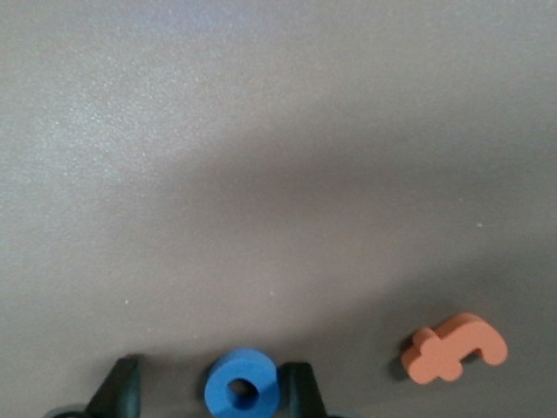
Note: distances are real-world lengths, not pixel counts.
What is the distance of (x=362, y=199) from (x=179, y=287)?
0.066 m

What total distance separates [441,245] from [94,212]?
0.114 m

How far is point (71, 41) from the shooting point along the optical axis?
5.47 inches

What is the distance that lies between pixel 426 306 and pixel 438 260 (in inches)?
0.62

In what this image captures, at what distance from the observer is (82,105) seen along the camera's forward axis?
0.141 metres

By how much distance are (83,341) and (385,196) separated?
113mm

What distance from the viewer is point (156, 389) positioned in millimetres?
153

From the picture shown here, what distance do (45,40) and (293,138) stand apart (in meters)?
0.085

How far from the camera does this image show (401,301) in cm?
15.2

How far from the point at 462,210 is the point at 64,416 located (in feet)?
0.432

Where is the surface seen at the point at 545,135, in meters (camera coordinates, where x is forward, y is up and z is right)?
(0.147, 0.023, 0.083)

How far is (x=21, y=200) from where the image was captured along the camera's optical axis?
0.473ft

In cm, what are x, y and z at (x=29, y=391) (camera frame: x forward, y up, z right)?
(15.2, -6.5, -8.8)

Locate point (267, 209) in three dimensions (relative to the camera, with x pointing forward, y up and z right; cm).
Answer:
(14.7, 0.0, -0.4)

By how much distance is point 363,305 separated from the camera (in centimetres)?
15.1

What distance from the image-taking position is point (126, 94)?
141mm

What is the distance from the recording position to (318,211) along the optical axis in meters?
0.147

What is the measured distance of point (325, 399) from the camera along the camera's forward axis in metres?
0.155
